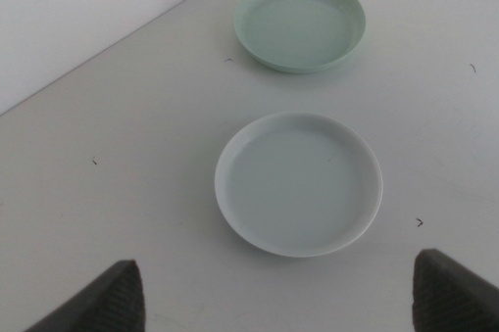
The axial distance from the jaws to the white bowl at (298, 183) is 39.2 centimetres.
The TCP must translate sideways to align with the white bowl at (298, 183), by 3.5 centimetres right.
